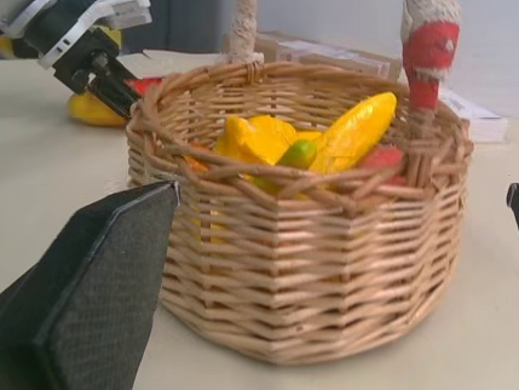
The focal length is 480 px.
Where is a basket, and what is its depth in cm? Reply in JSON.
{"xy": [321, 271], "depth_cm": 20.5}
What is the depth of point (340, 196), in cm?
19.1
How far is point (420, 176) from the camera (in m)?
0.203
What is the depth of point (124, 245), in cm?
7.3
